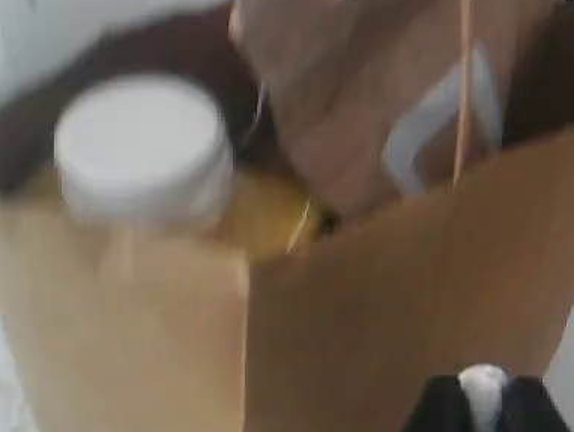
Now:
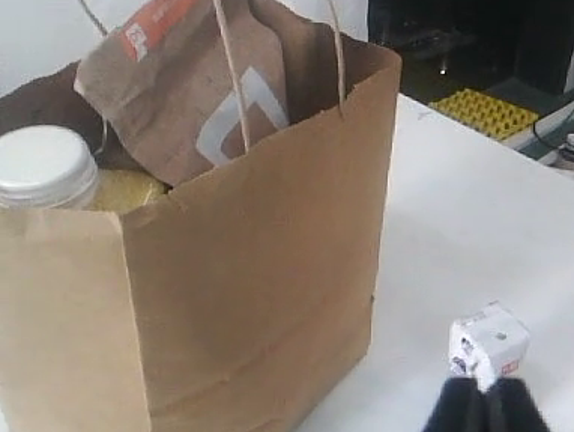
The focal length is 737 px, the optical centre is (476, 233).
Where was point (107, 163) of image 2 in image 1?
[249, 160]
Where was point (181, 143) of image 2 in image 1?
[362, 148]
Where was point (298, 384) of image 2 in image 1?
out of view
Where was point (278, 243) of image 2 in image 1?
[467, 316]
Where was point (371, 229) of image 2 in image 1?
out of view
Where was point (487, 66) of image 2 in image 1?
out of view
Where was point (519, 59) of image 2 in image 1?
out of view
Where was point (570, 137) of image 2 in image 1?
out of view
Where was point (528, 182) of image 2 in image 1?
out of view
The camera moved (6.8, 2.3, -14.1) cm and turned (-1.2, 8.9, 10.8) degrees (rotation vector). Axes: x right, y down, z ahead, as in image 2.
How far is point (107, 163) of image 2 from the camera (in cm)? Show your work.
Same point in image 1: (249, 160)
Lens distortion: small
Corrected for the turn = (249, 160) rotated by (1.2, -8.9, -10.8) degrees = (104, 197)
Shift in y = 197 − 163 = 34 px
Pixels from centre = 197 − 233 = -36 px
Depth = (focal length × move down − pixels from centre × move ahead) / shift = (737 × 2.3 − (-36) × (-14.1)) / 34 = (1695.1 − 507.6) / 34 = 1187.5 / 34 = 34.9 cm
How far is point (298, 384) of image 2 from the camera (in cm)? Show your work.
Same point in image 1: out of view, so can't triangulate
Depth ≈ 50.4 cm
